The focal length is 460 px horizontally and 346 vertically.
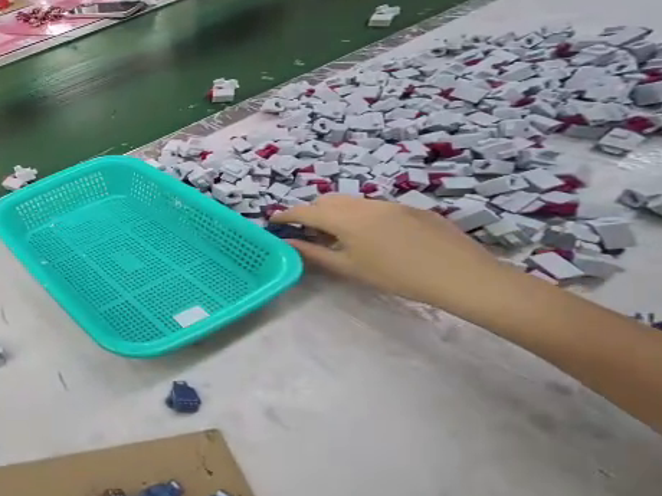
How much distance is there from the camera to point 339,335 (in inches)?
14.71

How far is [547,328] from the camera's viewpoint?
0.330 metres

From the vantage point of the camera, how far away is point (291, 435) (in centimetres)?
31.2

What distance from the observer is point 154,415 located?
0.293m

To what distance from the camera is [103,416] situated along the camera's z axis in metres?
0.282

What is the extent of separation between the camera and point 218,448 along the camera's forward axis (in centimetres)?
29.4
